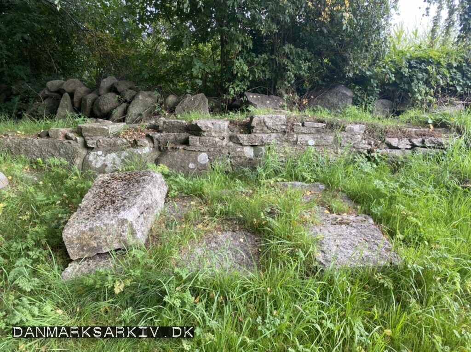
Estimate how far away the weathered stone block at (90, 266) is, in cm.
191.2
